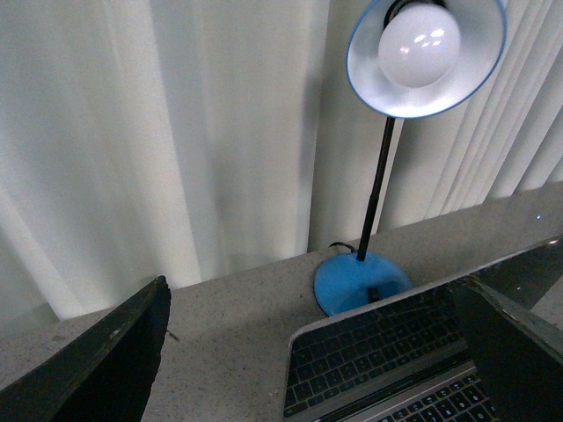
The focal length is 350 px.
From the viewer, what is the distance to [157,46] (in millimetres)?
308

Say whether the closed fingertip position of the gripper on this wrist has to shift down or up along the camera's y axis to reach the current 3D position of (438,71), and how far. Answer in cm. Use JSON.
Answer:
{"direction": "up", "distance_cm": 13.2}

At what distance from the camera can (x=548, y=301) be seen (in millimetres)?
490

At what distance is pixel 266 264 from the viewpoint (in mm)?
547

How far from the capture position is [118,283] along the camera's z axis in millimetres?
469

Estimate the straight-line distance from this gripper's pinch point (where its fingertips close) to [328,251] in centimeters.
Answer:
47.8

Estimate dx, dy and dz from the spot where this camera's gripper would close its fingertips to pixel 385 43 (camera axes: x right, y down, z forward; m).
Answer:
(0.072, -0.156, 0.169)

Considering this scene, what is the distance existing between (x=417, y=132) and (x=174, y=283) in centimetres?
41.5

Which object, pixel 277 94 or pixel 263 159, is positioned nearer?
pixel 277 94

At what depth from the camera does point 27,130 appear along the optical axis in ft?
1.06

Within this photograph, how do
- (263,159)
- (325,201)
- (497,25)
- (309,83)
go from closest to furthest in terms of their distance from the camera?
(497,25)
(309,83)
(263,159)
(325,201)

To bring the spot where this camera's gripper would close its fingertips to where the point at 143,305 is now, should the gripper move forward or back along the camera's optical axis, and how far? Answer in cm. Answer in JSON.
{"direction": "back", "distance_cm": 1.9}

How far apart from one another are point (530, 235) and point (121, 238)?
2.194 ft

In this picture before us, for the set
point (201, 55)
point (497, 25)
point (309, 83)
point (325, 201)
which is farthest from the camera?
point (325, 201)

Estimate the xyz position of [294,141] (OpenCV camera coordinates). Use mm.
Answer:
(16, -92, 437)

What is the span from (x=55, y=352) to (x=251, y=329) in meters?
0.24

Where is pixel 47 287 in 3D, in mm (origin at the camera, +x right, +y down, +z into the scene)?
(-279, 85, 416)

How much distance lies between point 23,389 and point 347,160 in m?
0.49

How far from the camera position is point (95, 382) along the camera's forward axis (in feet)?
0.21

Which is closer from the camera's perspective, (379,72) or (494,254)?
(379,72)

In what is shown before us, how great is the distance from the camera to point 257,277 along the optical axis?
0.52 meters

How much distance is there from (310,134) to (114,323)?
0.40 metres

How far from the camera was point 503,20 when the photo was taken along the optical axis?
0.840 ft

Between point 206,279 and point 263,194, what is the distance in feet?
0.49

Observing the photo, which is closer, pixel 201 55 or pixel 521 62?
pixel 201 55

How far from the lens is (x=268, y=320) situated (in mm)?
462

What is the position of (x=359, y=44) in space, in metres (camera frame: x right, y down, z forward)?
(0.064, -0.140, 0.285)
